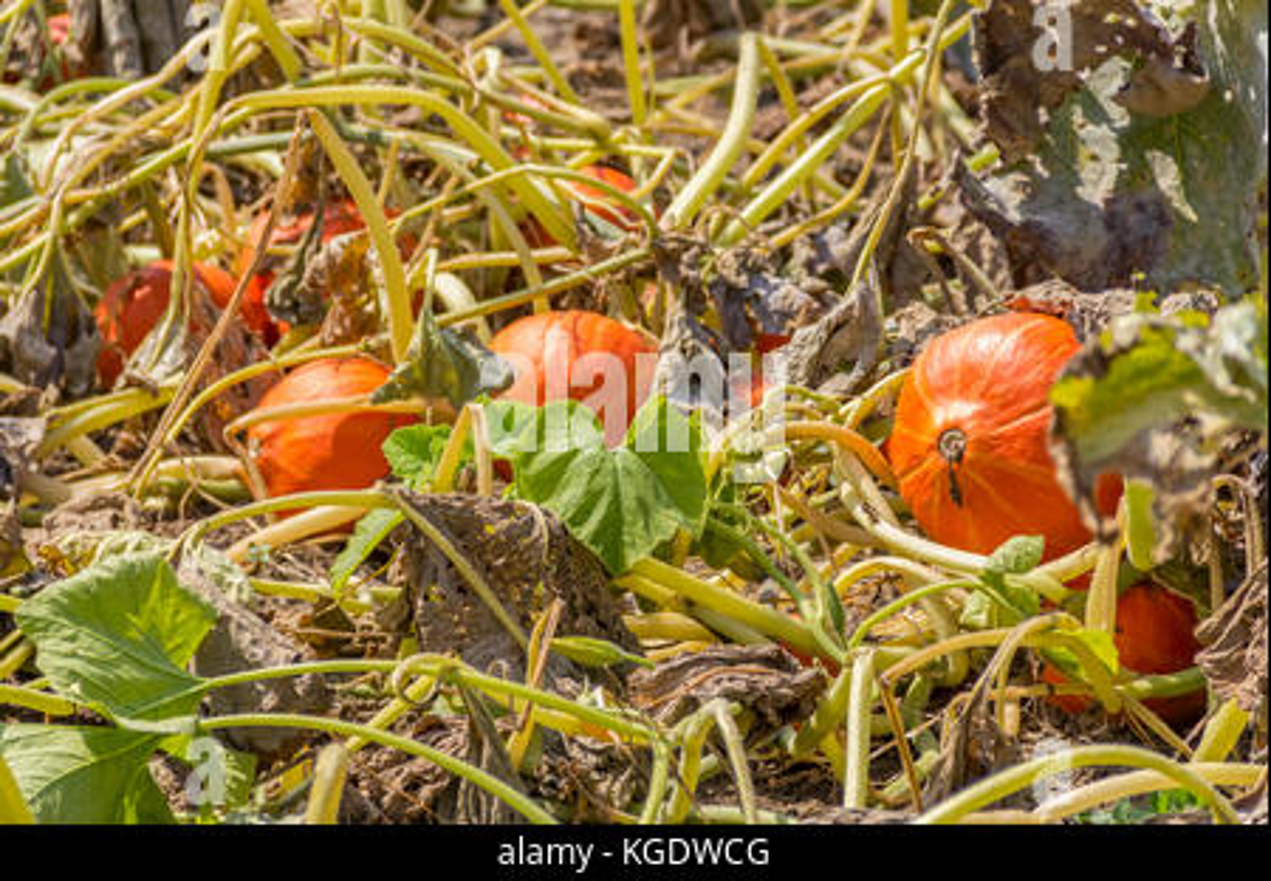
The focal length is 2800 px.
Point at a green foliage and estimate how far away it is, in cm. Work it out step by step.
Position in the image: (614, 478)
Edge pixels: (501, 447), (704, 504)
Size in pixels = sqrt((704 - 501)**2 + (504 - 447)**2) = 211 px
True size ~ 16.2 cm
Depth = focal length * true size / size in pixels = 2800 * 16.2 / 211 = 215.0 cm
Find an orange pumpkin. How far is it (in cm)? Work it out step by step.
Position in the image: (987, 436)
Edge pixels: (984, 320), (992, 549)
Size in pixels = sqrt((992 - 984)**2 + (549 - 320)**2) = 229 px
True size ~ 18.5 cm
Depth = focal length * true size / size in pixels = 2800 * 18.5 / 229 = 226.2 cm
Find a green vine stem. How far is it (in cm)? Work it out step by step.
Position in the image: (394, 744)
Edge pixels: (199, 721), (555, 820)
Size in pixels = sqrt((555 - 199)**2 + (820 - 721)**2) = 370 px
True size ~ 23.4 cm
Depth = focal length * true size / size in pixels = 2800 * 23.4 / 370 = 177.1 cm
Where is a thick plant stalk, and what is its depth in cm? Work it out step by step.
Position in the image: (1071, 763)
Edge pixels: (916, 820), (1207, 780)
Size in pixels = sqrt((1207 - 916)**2 + (820 - 780)**2) = 294 px
True size ~ 18.4 cm
Depth = focal length * true size / size in pixels = 2800 * 18.4 / 294 = 175.2 cm
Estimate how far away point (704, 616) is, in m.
2.232
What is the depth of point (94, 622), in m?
1.941
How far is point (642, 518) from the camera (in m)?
2.131
